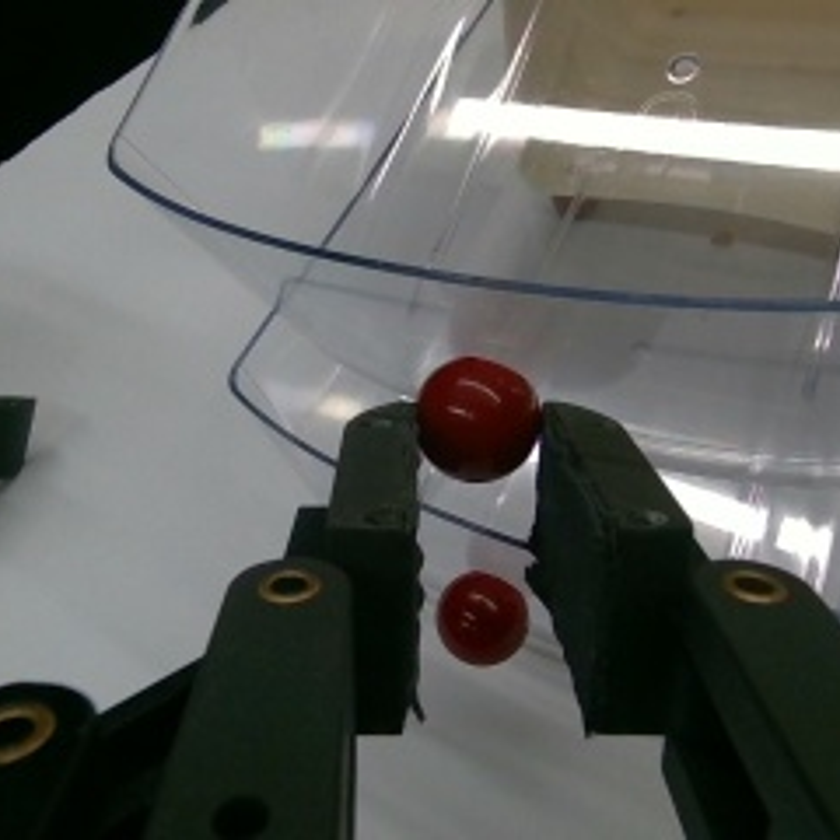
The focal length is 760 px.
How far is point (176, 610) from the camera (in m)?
0.19
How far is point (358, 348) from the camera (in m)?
0.24
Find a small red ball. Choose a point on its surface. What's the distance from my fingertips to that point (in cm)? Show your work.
Where the fingertips would meet: at (475, 463), depth ≈ 11.2 cm
Small red ball: at (474, 400), depth ≈ 10.1 cm
Ahead = object depth - fingertip depth = 10.1 - 11.2 = -1.1 cm
Right of the fingertips ≈ -0.1 cm
Down from the fingertips ≈ -0.9 cm
Straight-line distance = √(ahead² + right² + down²) = √((-1.1)² + (-0.1)² + (-0.9)²) = 1.4 cm
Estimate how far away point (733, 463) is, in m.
0.19
